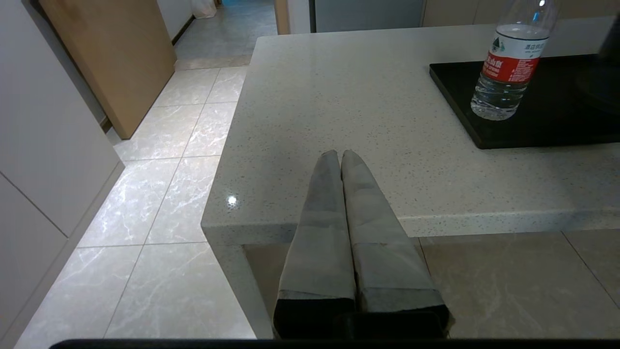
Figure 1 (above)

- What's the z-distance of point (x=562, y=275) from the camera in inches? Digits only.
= 46.4
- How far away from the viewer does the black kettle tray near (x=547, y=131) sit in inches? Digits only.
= 17.9
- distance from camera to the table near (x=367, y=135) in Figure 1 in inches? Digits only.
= 18.9
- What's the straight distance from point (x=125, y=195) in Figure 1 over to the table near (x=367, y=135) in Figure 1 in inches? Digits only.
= 62.1
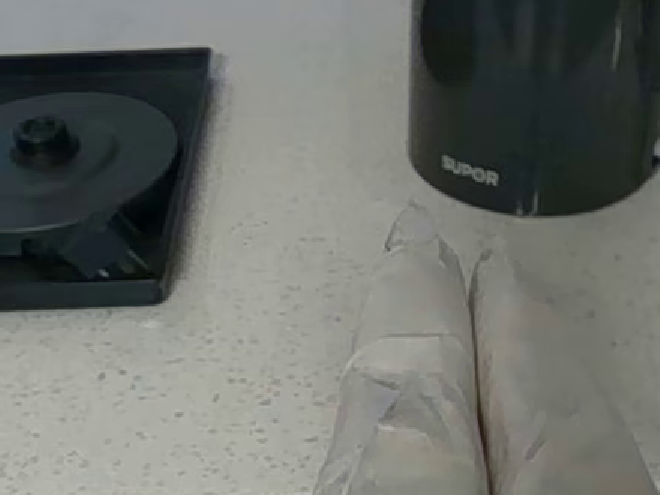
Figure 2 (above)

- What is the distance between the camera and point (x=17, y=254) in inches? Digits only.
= 17.6
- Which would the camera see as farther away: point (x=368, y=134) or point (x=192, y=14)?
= point (x=192, y=14)
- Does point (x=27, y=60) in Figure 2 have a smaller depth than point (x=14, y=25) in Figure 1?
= Yep.
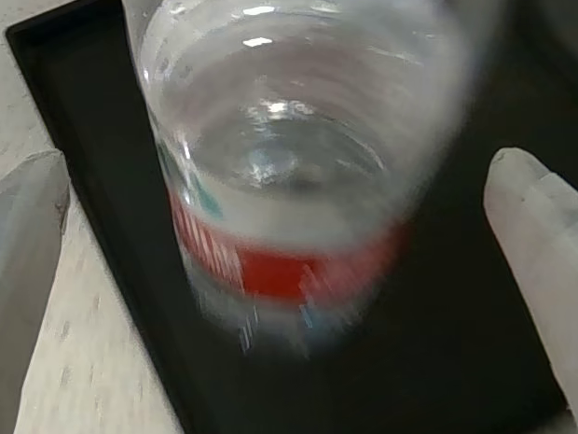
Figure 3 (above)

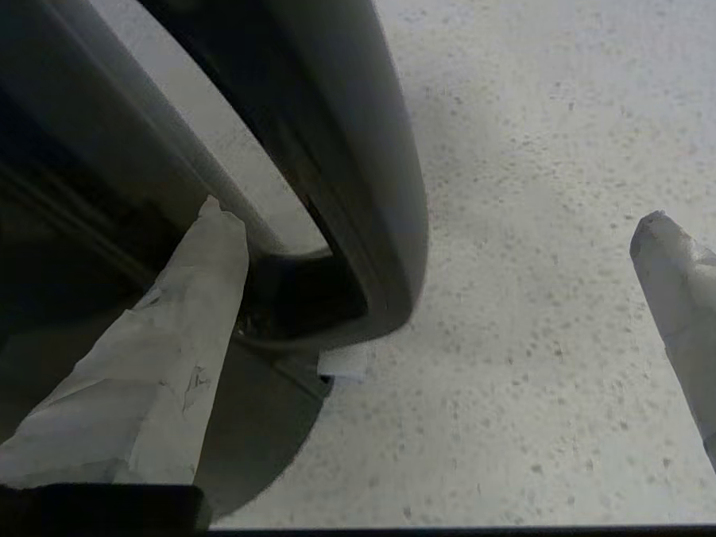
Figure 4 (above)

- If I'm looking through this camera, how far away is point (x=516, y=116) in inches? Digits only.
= 9.3
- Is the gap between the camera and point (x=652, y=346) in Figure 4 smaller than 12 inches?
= Yep.
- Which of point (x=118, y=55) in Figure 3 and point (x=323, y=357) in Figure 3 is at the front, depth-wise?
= point (x=323, y=357) in Figure 3
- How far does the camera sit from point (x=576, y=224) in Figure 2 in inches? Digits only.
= 18.3
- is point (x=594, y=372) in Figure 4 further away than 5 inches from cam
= Yep.
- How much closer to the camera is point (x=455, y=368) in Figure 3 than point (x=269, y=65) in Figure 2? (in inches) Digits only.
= 14.3
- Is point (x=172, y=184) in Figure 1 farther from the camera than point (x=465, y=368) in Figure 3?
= Yep.
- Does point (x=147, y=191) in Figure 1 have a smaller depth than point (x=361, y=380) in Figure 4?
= Nope.
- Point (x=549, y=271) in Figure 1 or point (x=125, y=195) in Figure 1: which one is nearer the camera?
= point (x=549, y=271) in Figure 1
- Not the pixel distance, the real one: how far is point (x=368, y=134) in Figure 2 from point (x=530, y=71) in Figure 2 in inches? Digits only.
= 4.6
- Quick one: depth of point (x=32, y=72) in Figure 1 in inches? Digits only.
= 48.9
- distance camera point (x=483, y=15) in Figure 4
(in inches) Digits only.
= 10.7
